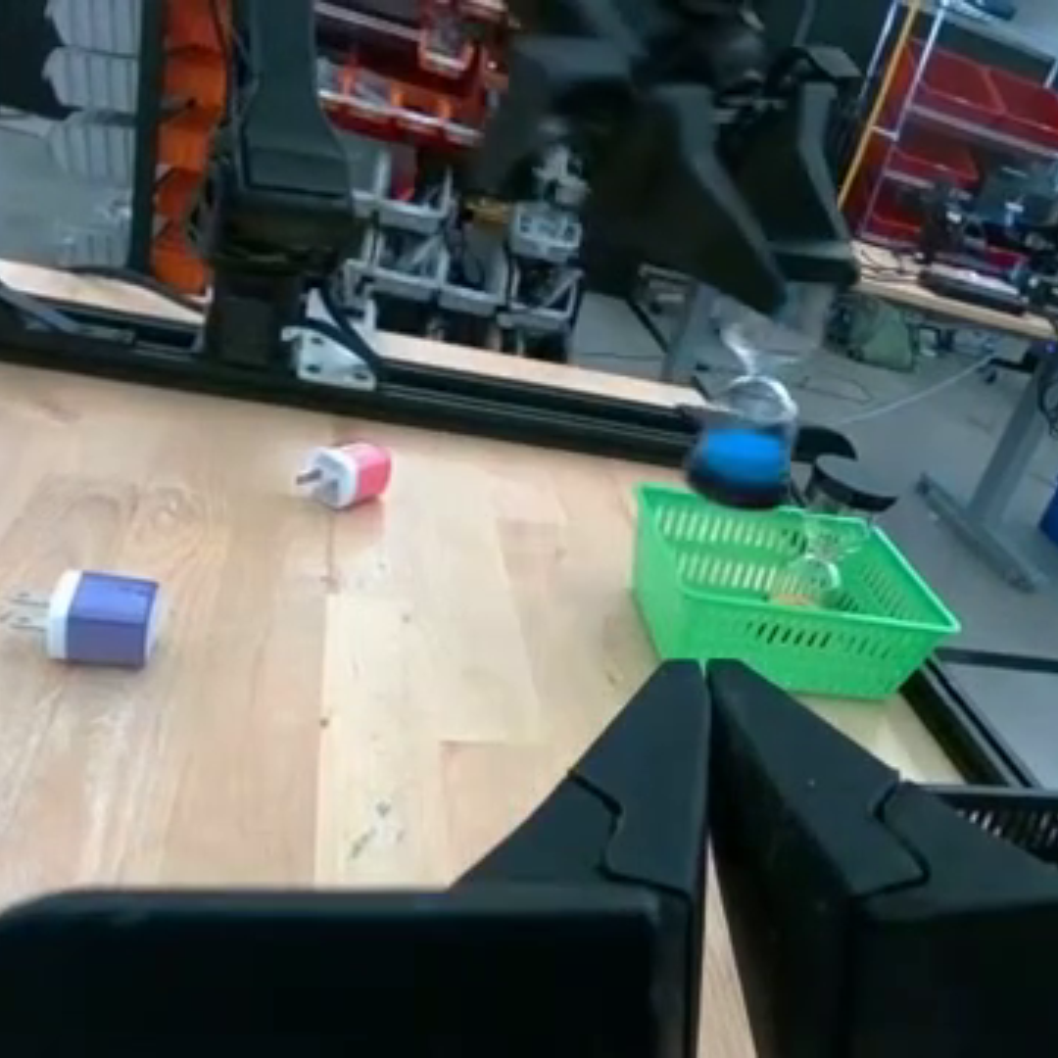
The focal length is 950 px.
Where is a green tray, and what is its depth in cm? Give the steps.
Location: (847, 648)
Edges: (636, 573), (958, 627)
Size in pixels = √((958 − 636)² + (627 − 573)²) = 326 px
Actual size ≈ 16.5 cm
Depth = focal length × actual size ÷ size in pixels = 950 × 16.5 ÷ 326 = 48.1 cm
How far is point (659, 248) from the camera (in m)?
0.33
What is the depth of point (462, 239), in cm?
224.2
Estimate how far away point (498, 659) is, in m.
0.45
